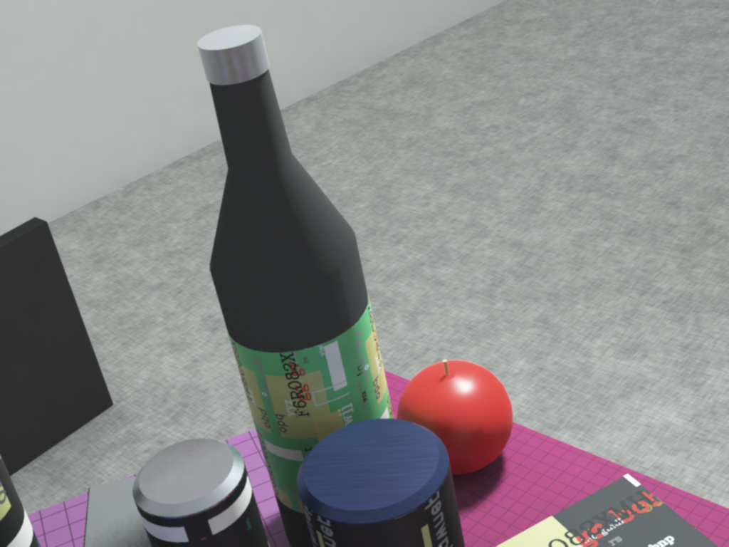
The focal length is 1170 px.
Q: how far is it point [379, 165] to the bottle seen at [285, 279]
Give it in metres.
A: 2.54 metres.
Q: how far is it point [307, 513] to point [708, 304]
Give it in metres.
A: 1.88 metres.
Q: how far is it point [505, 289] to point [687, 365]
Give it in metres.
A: 0.46 metres.
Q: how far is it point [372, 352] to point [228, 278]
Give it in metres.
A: 0.09 metres.
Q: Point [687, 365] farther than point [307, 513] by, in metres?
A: 1.59 metres.
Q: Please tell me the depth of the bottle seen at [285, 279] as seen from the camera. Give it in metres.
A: 0.56 metres.
